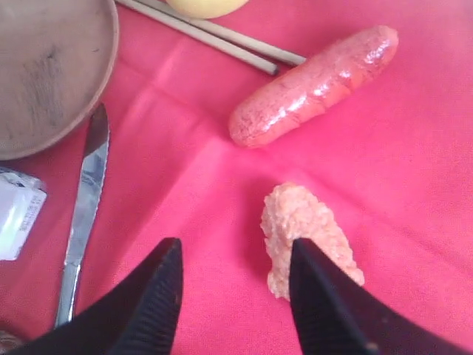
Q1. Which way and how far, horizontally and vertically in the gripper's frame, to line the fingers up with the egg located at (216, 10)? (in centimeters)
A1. You'd move 1.1 cm to the left and 8.2 cm up.

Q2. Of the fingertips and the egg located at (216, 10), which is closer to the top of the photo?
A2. The egg located at (216, 10) is closer to the top edge than the fingertips.

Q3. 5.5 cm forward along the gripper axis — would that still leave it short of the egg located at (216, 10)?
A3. yes

